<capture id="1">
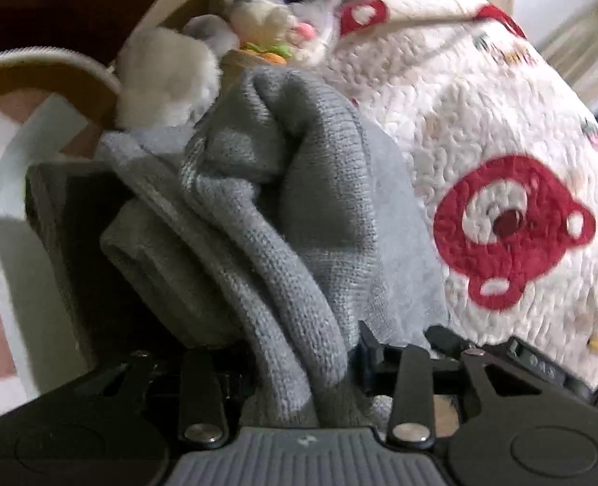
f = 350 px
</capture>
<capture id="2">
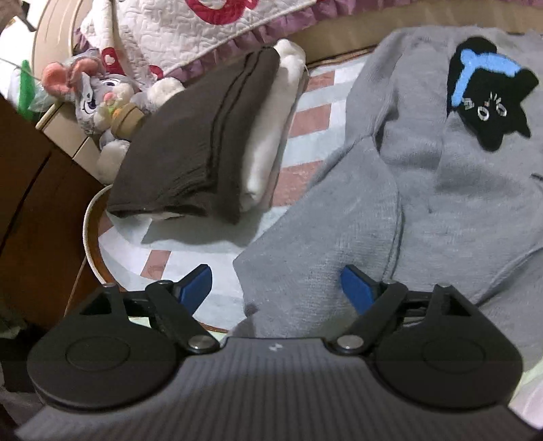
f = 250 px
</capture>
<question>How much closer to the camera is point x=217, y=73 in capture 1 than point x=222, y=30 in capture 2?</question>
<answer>0.176 m</answer>
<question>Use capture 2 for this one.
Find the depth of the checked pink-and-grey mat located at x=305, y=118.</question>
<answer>0.405 m</answer>
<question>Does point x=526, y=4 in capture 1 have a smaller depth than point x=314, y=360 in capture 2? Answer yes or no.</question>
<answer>no</answer>
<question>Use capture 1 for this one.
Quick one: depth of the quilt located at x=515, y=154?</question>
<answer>0.457 m</answer>
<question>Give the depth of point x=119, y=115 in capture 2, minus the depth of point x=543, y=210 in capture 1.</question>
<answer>0.076 m</answer>
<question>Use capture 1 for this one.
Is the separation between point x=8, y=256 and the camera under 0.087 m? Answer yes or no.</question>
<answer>no</answer>
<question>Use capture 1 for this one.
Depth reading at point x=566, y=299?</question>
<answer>0.405 m</answer>
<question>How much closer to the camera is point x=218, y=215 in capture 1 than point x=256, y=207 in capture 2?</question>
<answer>0.241 m</answer>
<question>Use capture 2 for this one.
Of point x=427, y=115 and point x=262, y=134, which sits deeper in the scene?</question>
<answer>point x=262, y=134</answer>
